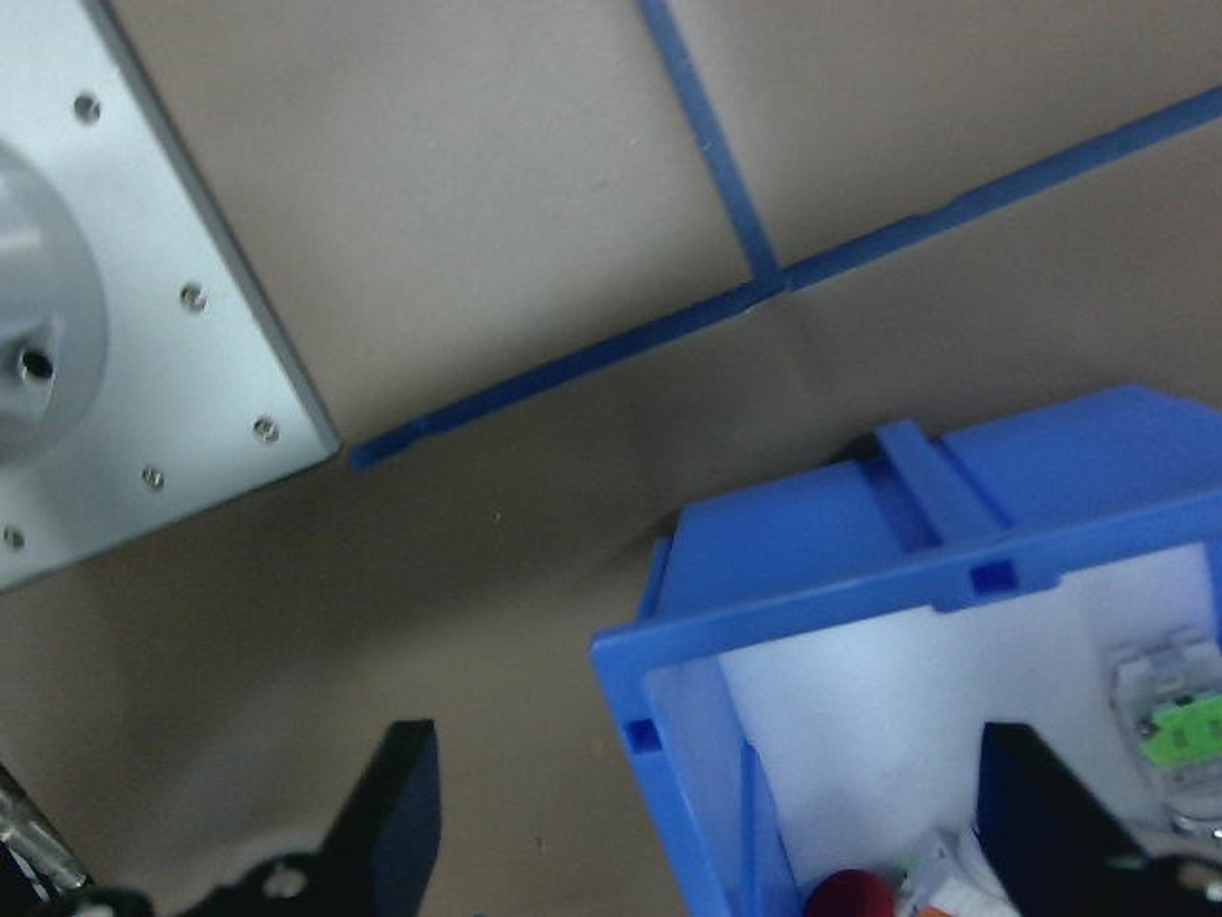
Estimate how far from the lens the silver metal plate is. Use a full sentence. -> The camera's distance to the silver metal plate comes out to 37 cm.
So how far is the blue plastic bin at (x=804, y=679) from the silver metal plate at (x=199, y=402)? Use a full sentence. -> The direct distance between the blue plastic bin at (x=804, y=679) and the silver metal plate at (x=199, y=402) works out to 27 cm.
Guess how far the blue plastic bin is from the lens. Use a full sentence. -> Looking through the camera, the blue plastic bin is about 35 cm away.
